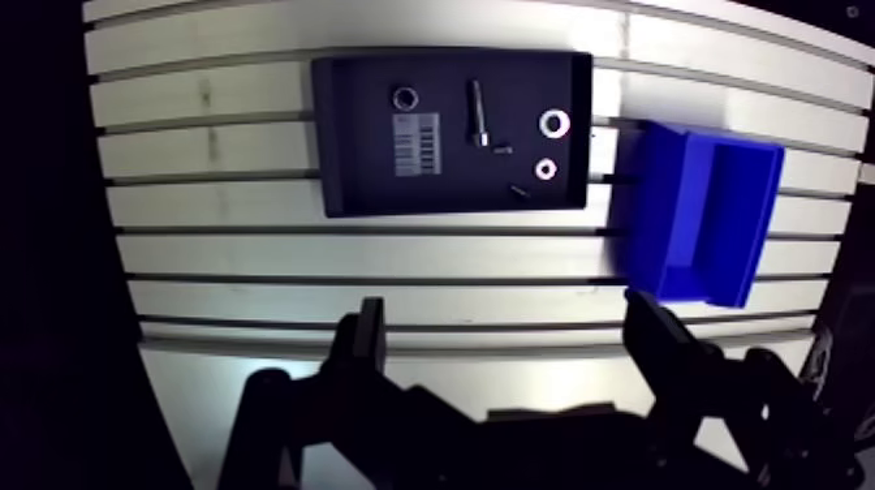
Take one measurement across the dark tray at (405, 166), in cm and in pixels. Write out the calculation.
Actual size ≈ 20.8 cm
Endpoints: (318, 134), (590, 125)
Size in pixels = √((590 - 318)² + (134 - 125)²) = 272 px
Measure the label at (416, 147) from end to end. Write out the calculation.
Actual size ≈ 5.1 cm
Endpoints: (415, 113), (417, 175)
Size in pixels = √((417 - 415)² + (175 - 113)²) = 62 px
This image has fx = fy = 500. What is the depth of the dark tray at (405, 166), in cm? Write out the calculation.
Depth = focal length × actual size / size in pixels = 500 × 20.8 / 272 = 38.2 cm
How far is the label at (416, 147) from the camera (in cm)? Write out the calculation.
Depth = focal length × actual size / size in pixels = 500 × 5.1 / 62 = 41.1 cm
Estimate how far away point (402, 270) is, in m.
0.445
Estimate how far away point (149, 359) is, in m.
0.475
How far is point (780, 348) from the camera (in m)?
0.477
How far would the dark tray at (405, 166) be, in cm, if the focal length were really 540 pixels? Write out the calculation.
Depth = focal length × actual size / size in pixels = 540 × 20.8 / 272 = 41.3 cm
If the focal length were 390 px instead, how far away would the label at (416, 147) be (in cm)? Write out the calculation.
Depth = focal length × actual size / size in pixels = 390 × 5.1 / 62 = 32.1 cm
